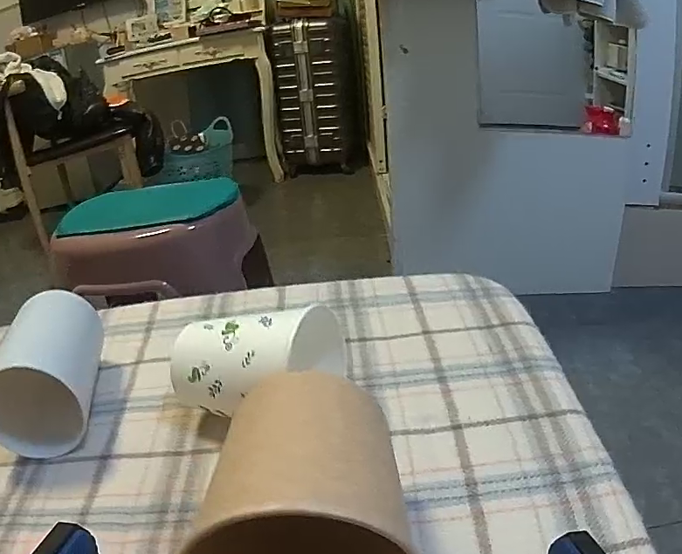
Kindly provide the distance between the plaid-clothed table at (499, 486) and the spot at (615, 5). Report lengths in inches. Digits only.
45.0
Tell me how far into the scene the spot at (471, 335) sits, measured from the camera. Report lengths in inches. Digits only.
14.1
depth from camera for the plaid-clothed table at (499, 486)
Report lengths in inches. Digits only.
9.6
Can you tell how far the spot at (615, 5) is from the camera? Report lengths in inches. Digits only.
38.0
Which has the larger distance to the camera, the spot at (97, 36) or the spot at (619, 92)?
spot at (97, 36)
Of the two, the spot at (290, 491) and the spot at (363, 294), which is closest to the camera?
spot at (290, 491)
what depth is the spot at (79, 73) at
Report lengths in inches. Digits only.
72.2
